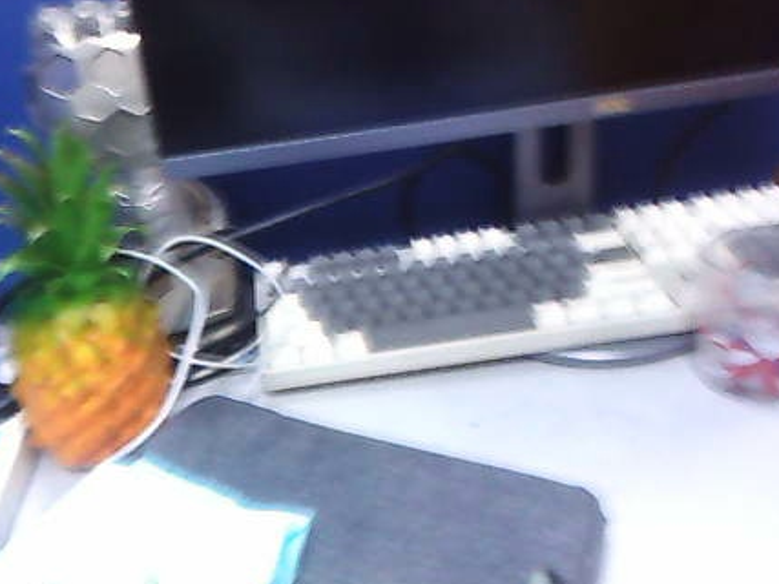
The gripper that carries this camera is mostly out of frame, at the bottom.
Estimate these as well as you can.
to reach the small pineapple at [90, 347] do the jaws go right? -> Nope
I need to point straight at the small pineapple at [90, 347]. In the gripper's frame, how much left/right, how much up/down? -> 117 millimetres left, 219 millimetres down
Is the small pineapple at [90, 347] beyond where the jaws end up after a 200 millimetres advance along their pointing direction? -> Yep
